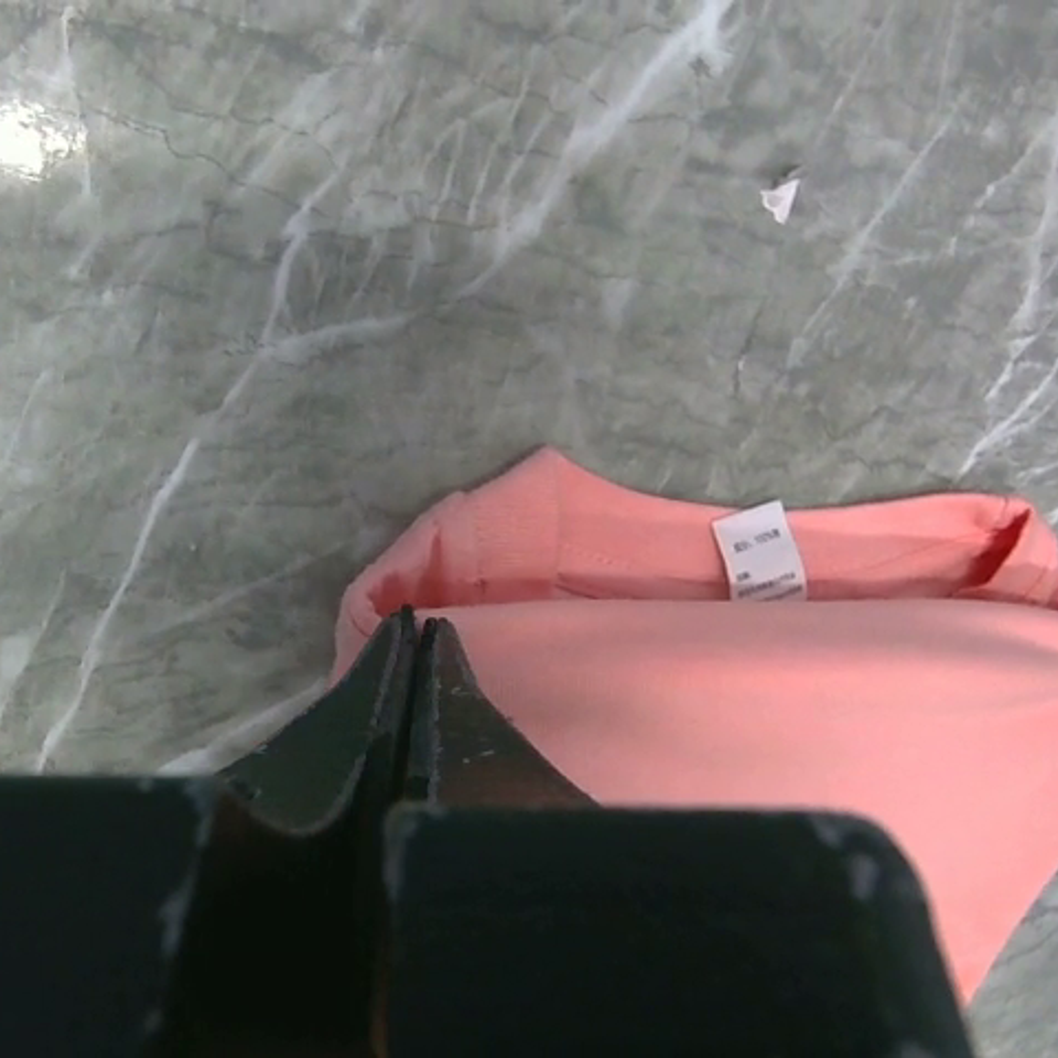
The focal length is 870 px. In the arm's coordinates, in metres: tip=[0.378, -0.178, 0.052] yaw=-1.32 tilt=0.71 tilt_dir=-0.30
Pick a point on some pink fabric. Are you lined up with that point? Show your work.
Pink fabric: at (918, 699)
Going straight down, the gripper lands at: (363, 575)
Gap right in the image ≈ 0.141 m
Gap up in the image ≈ -0.044 m
Image right, in the arm's axes = (cos(yaw), sin(yaw)) = (cos(-1.32), sin(-1.32)) = (0.248, -0.969)
Image up, in the arm's axes = (-sin(yaw), cos(yaw)) = (0.969, 0.248)
Move = gap right · image right + gap up · image up = 0.141 · (0.248, -0.969) + (-0.044) · (0.969, 0.248) = (-0.008, -0.148) m
Target = tip + move = (0.378, -0.178) + (-0.008, -0.148) = (0.370, -0.326) m
Length of the move = √((-0.008)² + (-0.148)²) = 0.148 m
Lined up (within 0.02 m)? 0.148 ≥ 0.02, so no
